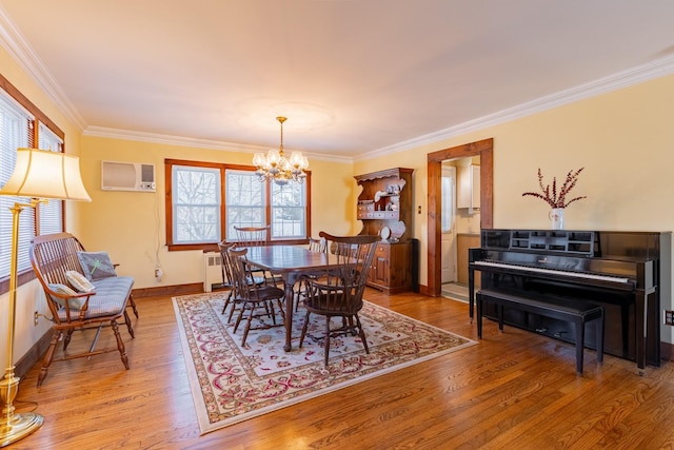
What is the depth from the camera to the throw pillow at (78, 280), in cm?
253.9
